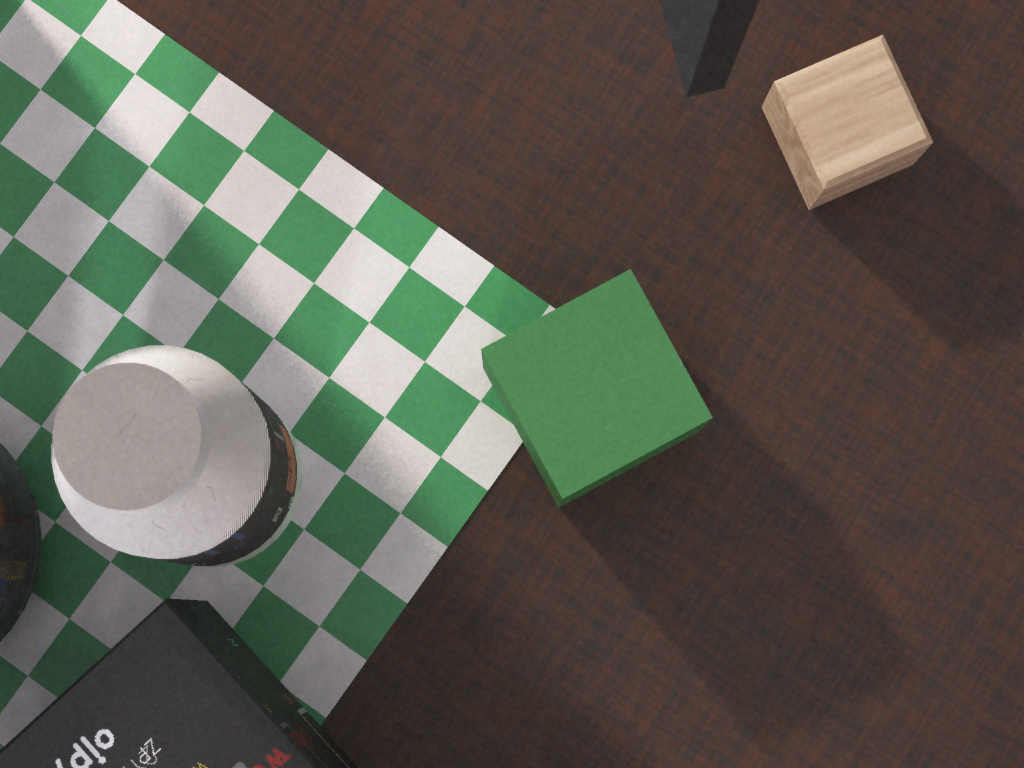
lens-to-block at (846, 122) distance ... 0.54 m
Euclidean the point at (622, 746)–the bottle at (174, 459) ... 0.17 m
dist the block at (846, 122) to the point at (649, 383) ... 0.08 m
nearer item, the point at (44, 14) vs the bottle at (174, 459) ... The bottle at (174, 459)
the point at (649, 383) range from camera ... 0.52 m
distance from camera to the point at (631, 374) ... 0.52 m
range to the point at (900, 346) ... 0.57 m
